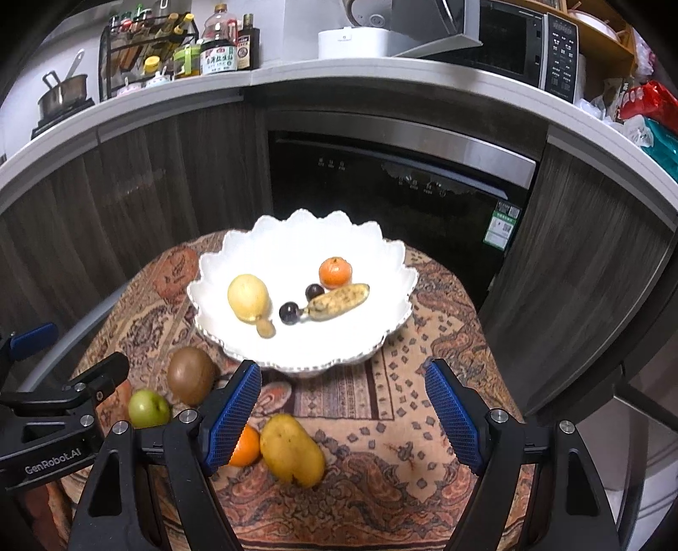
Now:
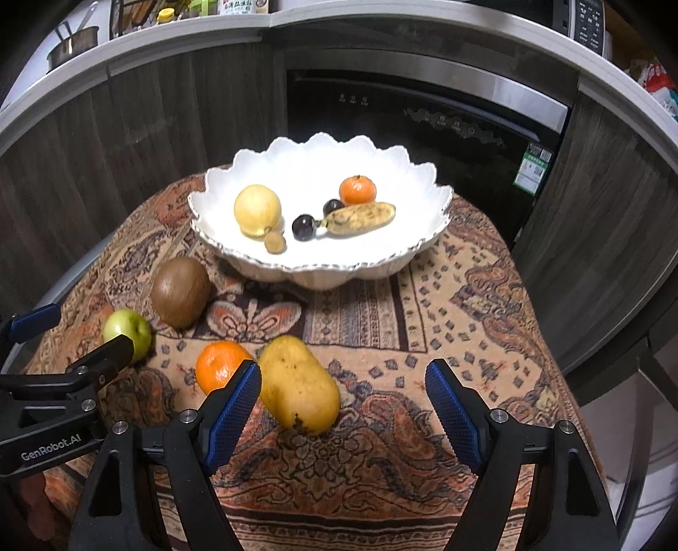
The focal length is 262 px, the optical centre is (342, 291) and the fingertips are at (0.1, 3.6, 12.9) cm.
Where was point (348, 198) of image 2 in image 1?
[326, 281]
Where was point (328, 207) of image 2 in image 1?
[310, 291]
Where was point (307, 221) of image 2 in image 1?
[291, 309]
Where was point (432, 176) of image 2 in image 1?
[401, 255]
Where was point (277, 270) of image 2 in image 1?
[270, 367]
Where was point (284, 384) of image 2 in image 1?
[283, 453]
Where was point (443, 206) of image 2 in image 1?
[409, 290]
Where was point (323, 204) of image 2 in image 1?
[305, 288]
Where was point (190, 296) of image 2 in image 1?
[200, 382]
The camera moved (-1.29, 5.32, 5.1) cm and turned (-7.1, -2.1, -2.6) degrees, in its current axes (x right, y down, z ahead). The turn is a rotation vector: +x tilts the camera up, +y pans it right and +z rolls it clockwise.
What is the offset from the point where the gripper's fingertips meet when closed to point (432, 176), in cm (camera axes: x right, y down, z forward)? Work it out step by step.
In image 1: (401, 255)
Lens distortion: too large to triangulate
Estimated depth ≈ 28.4 cm
Right of the camera ≈ 11.0 cm
Down from the camera ≈ -14.0 cm
From the fingertips = (right, down, depth) - fingertips = (11.0, -14.0, 28.4) - (0.1, 3.6, 12.9) = (10.9, -17.6, 15.5) cm
If I closed now, would that point be between the fingertips? no
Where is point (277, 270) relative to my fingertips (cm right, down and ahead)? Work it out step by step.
In image 1: (270, 367)
Lens distortion: too large to triangulate
Estimated depth ≈ 18.4 cm
Right of the camera = (x - centre x) × depth / focal length = (277 - 342) × 18.4 / 262 = -4.6 cm
Down from the camera = (y - centre y) × depth / focal length = (270 - 291) × 18.4 / 262 = -1.5 cm
From the fingertips = (right, down, depth) - fingertips = (-4.6, -1.5, 18.4) - (0.1, 3.6, 12.9) = (-4.7, -5.1, 5.5) cm
If I closed now, would that point be between the fingertips? no
